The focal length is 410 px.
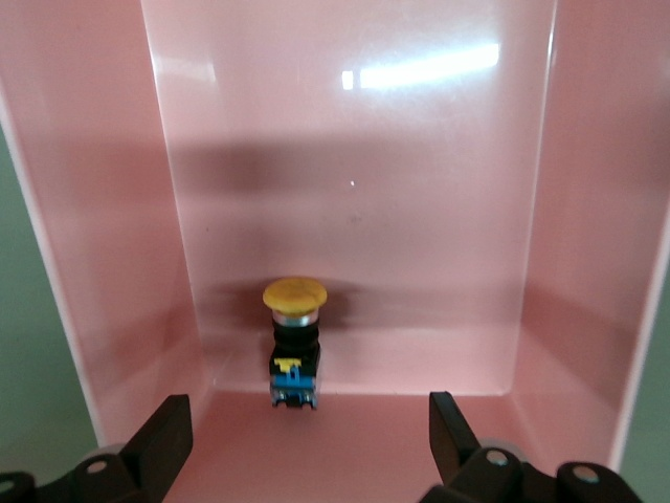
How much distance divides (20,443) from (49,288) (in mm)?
157

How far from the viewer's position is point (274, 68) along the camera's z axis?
0.222 meters

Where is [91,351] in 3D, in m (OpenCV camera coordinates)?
(-0.115, 0.046, 0.189)

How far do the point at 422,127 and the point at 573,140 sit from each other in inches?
2.97

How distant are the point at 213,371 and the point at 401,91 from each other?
22.8 centimetres

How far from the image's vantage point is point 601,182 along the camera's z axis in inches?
6.85

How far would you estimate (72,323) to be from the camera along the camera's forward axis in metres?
0.177

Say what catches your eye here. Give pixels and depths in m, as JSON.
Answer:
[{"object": "button", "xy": [293, 343], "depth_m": 0.244}]

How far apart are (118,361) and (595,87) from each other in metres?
0.261

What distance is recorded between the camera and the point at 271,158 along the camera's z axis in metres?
0.239

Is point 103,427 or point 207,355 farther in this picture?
point 207,355

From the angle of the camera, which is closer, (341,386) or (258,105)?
(258,105)

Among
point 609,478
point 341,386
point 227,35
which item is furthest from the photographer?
point 341,386

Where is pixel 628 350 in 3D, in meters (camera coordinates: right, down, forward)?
(0.117, 0.039, 0.161)

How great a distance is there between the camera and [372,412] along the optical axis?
10.82 inches

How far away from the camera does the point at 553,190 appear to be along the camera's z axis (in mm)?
215

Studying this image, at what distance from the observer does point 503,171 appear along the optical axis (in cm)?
23.0

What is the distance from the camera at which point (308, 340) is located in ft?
0.810
